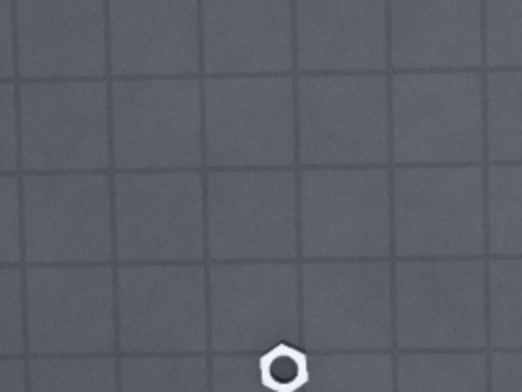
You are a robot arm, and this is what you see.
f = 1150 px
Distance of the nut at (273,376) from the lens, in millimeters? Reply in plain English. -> The camera is separated from the nut at (273,376) by 419 millimeters.
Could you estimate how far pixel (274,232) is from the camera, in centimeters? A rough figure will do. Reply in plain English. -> The distance between the lens and pixel (274,232) is 42 centimeters.
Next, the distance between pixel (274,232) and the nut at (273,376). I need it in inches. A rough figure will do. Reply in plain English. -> Pixel (274,232) and the nut at (273,376) sit about 2 inches from each other.
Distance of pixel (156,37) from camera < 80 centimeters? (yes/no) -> yes
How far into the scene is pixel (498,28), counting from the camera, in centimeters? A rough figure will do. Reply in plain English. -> From the viewpoint of this photo, pixel (498,28) is 41 centimeters away.
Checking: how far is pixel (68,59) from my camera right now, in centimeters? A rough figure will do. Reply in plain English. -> Pixel (68,59) is at a depth of 42 centimeters.
